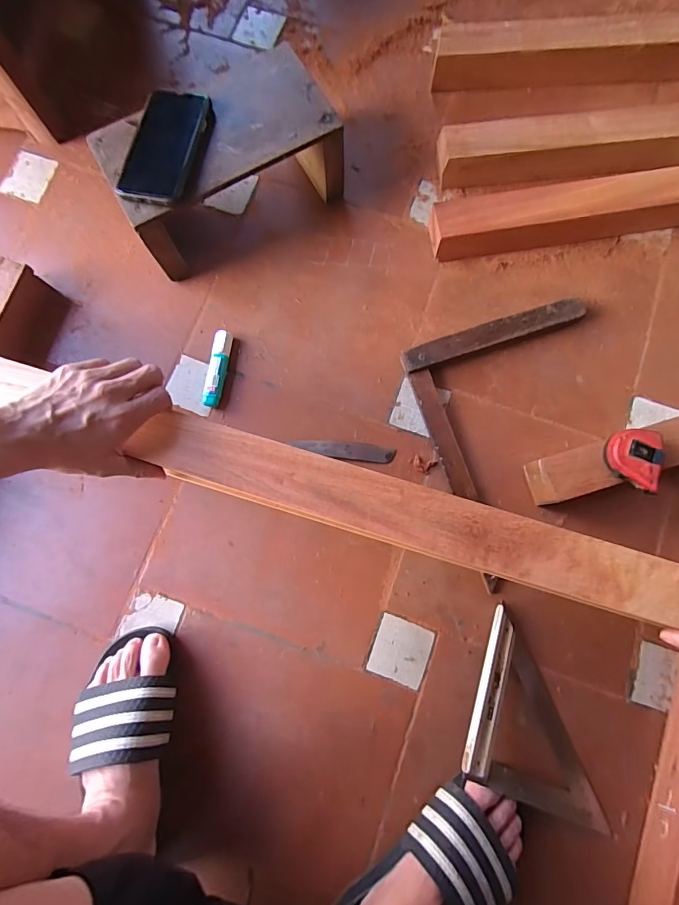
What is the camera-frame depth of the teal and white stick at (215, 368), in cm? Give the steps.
Opposite edges: (225, 330), (209, 408)
Real size across the line of sight ≈ 10.9 cm
Size in the image = √((225 - 209)² + (408 - 330)²) = 80 px
Focal length ≈ 430 px
Distance from the camera = focal length · real size / size in the image = 430 · 10.9 / 80 = 58.6 cm
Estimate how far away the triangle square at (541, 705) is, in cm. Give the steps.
Opposite edges: (500, 603), (604, 835)
Real size across the line of sight ≈ 28.8 cm
Size in the image = √((604 - 500)² + (835 - 603)²) = 254 px
Distance from the camera = focal length · real size / size in the image = 430 · 28.8 / 254 = 48.8 cm
